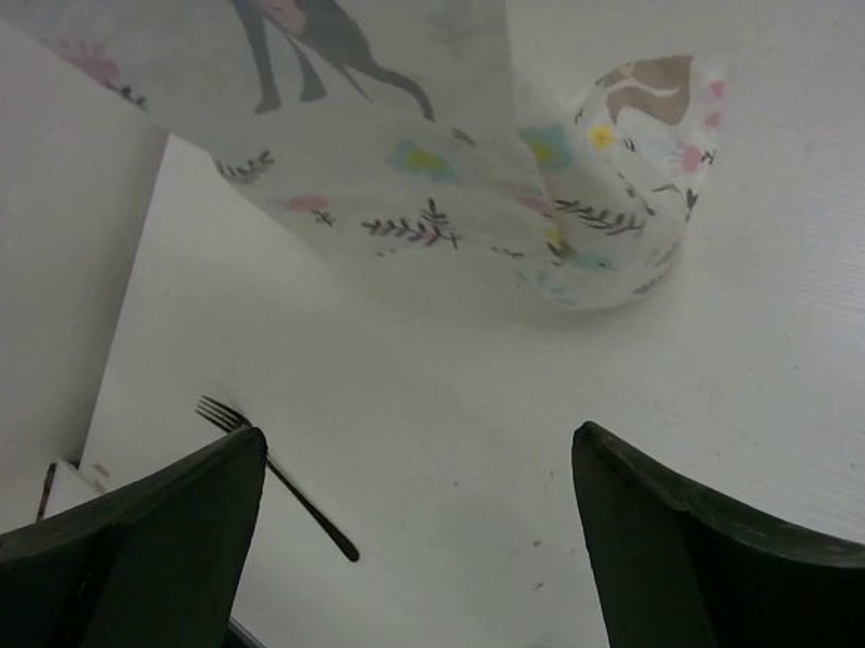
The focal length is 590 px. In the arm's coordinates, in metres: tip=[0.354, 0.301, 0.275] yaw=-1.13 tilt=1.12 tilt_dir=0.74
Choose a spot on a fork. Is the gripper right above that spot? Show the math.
Fork: pixel (221, 415)
Spot straight below the gripper: (640, 443)
Offset right in the image ≈ -0.377 m
Offset up in the image ≈ 0.034 m
Image right, in the arm's axes = (cos(yaw), sin(yaw)) = (cos(-1.13), sin(-1.13)) = (0.427, -0.904)
Image up, in the arm's axes = (-sin(yaw), cos(yaw)) = (0.904, 0.427)
Move = offset right × image right + offset up × image up = -0.377 × (0.427, -0.904) + 0.034 × (0.904, 0.427) = (-0.130, 0.355) m
Target = tip + move = (0.354, 0.301) + (-0.130, 0.355) = (0.224, 0.656) m
Length of the move = √((-0.130)² + 0.355²) = 0.378 m
Lined up (within 0.02 m)? 0.378 ≥ 0.02, so no
